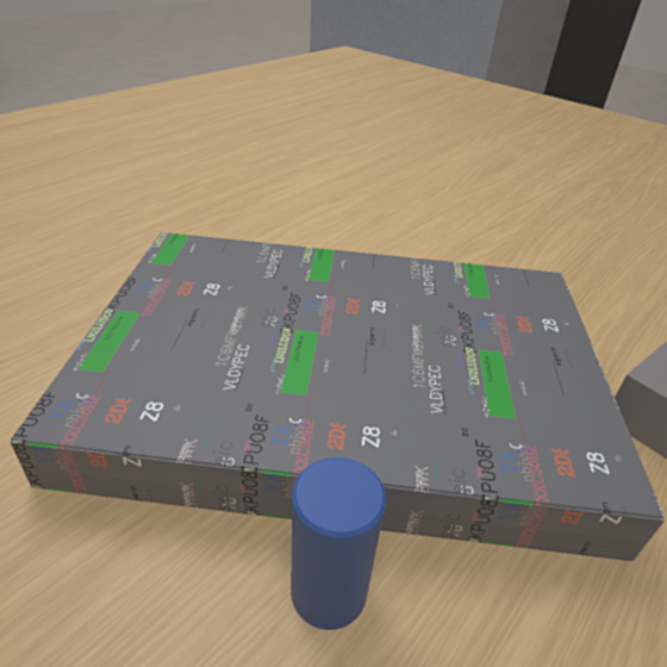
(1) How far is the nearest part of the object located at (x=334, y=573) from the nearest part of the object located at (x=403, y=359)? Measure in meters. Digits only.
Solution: 0.013
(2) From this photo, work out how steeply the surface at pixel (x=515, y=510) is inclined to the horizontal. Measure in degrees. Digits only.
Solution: 90
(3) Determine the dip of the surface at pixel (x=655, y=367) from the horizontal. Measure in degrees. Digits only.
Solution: 0
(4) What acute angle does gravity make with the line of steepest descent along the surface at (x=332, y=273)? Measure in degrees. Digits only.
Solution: 90
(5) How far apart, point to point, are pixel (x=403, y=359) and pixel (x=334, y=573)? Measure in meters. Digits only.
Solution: 0.117
